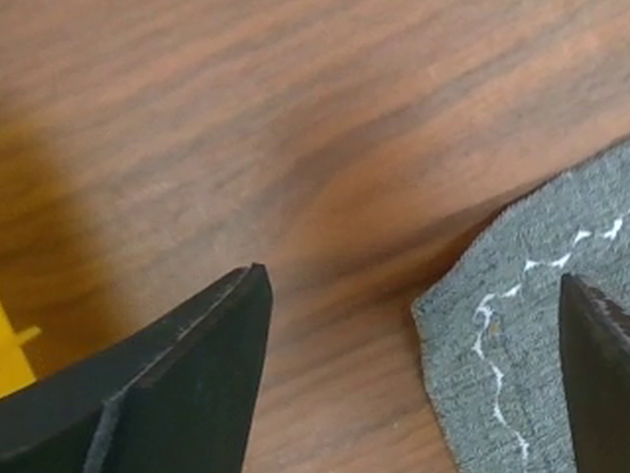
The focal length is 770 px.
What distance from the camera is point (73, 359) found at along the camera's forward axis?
0.742 ft

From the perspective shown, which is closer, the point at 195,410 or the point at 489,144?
the point at 195,410

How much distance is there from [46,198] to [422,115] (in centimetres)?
10.3

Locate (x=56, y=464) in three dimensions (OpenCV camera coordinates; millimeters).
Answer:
(-22, 20, 74)

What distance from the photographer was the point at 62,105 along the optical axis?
21.5 cm

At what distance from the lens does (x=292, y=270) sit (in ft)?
0.714

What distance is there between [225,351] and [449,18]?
0.121 metres

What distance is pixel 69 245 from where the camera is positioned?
221 millimetres

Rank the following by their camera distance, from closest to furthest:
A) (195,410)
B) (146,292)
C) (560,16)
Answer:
1. (195,410)
2. (560,16)
3. (146,292)

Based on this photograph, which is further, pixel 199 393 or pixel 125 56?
pixel 125 56

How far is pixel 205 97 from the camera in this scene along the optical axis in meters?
0.212

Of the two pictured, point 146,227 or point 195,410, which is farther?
point 146,227

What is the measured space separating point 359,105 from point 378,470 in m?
0.103

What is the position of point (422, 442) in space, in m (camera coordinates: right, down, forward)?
(0.031, 0.058, 0.223)

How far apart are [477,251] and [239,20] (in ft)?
0.296

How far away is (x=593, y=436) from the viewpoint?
109mm

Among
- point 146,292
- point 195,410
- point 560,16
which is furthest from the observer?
point 146,292

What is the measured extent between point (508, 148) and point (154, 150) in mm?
96

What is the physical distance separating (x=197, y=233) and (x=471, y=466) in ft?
0.332

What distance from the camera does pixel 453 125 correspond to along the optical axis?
208mm

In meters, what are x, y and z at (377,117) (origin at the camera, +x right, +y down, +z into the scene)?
(0.017, -0.033, 0.209)

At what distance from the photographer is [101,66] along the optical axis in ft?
0.699

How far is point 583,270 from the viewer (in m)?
0.211
